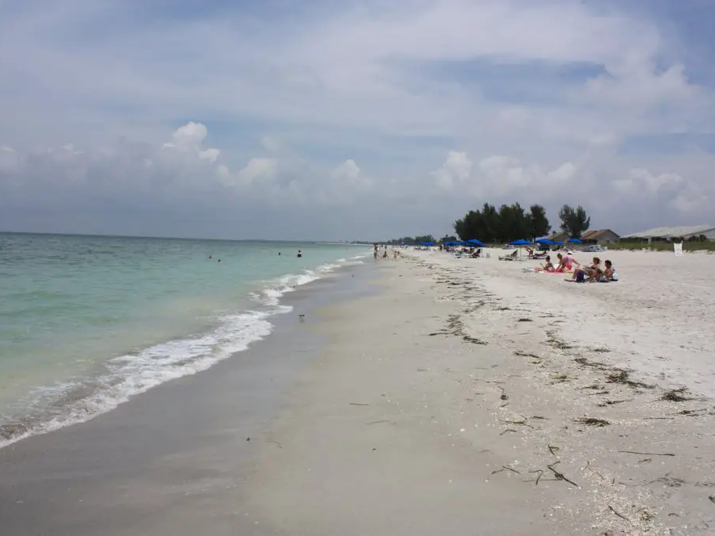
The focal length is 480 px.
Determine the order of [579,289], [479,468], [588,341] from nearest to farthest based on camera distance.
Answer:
[479,468] < [588,341] < [579,289]

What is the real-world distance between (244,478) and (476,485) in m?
1.96

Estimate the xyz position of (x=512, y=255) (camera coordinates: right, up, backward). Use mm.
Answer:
(15185, 1205, -47396)

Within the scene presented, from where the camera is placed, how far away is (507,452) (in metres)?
4.44

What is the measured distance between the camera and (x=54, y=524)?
11.5 ft

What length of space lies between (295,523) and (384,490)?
789 mm

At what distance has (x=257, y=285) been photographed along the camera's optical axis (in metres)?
25.5

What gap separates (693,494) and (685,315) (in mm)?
9322

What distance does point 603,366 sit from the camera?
7.10m

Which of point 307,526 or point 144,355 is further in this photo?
point 144,355

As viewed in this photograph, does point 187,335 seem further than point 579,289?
No

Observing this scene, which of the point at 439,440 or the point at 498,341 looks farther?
the point at 498,341

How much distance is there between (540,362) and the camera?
7568mm

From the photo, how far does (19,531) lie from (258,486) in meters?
1.69

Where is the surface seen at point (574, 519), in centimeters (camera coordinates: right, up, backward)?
(149, -173, -334)

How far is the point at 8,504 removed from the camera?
3.79 m

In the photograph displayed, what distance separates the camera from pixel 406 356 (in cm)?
854

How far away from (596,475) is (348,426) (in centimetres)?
250

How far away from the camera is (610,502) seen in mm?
3507

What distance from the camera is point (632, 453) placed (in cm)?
426

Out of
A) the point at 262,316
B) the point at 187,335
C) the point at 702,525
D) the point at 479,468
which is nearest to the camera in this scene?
the point at 702,525

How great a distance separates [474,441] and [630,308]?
10.1 m

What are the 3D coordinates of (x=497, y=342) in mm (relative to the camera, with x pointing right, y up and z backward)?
(2655, -1422, -9215)
